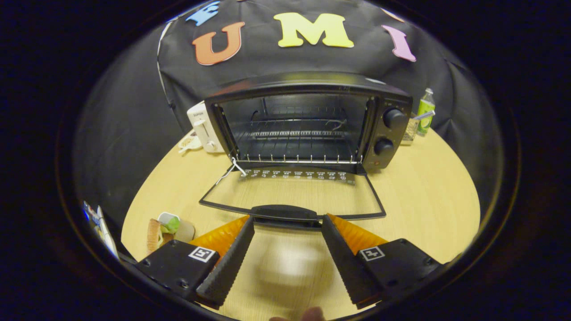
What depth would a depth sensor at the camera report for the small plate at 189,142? 45.4 cm
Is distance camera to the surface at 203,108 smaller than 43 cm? yep
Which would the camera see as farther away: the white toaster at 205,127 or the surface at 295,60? the surface at 295,60
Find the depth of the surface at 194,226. 21.2 cm
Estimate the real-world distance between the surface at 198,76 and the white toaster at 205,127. 59.3 cm
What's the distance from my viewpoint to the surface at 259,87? 17.1 cm
